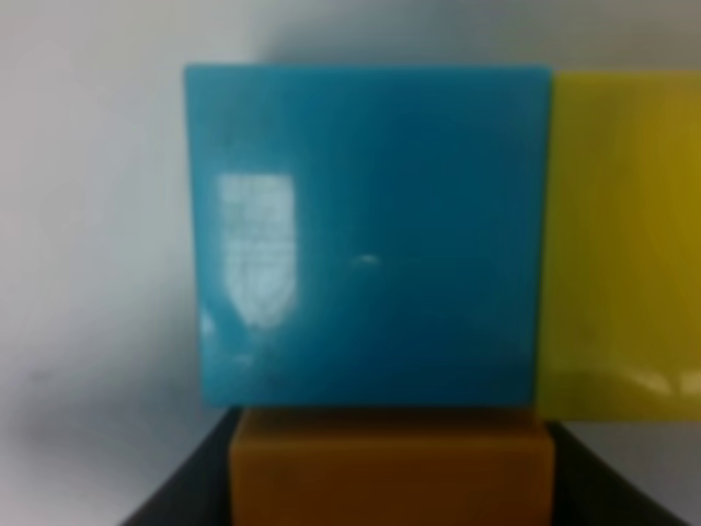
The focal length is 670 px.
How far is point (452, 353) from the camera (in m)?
0.08
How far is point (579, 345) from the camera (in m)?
0.08
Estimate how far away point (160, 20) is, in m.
0.12
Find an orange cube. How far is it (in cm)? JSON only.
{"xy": [390, 466], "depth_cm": 9.1}
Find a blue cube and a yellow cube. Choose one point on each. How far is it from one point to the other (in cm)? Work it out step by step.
Blue cube: pixel (367, 236), depth ≈ 8.1 cm
Yellow cube: pixel (624, 241), depth ≈ 8.1 cm
Difference in the image plane ≈ 3.1 cm
Depth difference = 8.1 - 8.1 = 0.0 cm
Total distance = √(difference in the image plane² + depth difference²) = √(3.1² + 0.0²) = 3.1 cm
